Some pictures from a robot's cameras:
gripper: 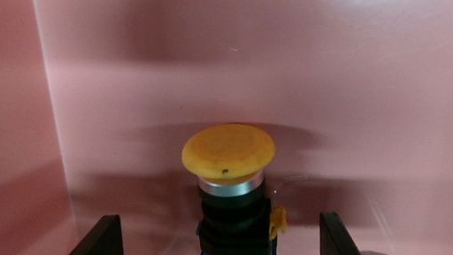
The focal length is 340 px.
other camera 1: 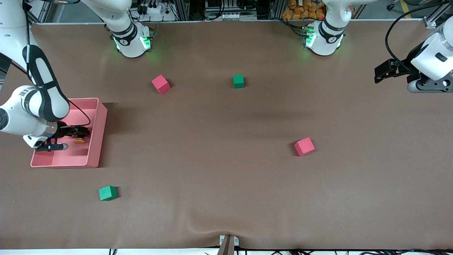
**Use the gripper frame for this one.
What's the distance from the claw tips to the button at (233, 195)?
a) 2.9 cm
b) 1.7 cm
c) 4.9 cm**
a)

